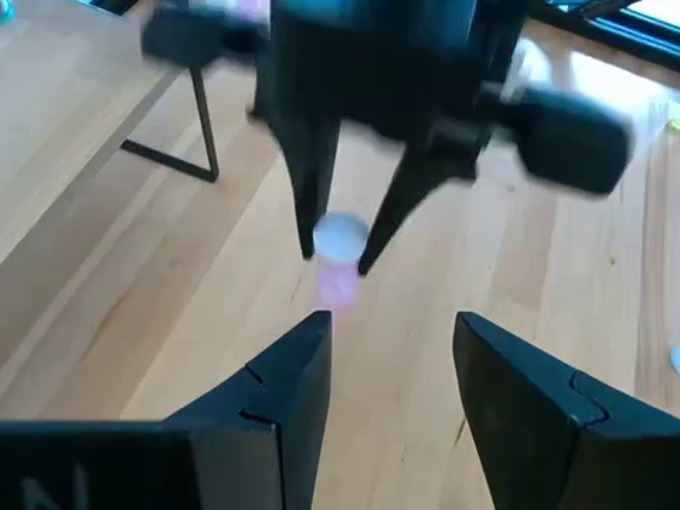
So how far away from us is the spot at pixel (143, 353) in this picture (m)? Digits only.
0.35
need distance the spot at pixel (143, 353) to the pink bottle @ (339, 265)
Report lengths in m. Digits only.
0.21
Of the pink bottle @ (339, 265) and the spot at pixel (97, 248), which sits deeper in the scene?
spot at pixel (97, 248)
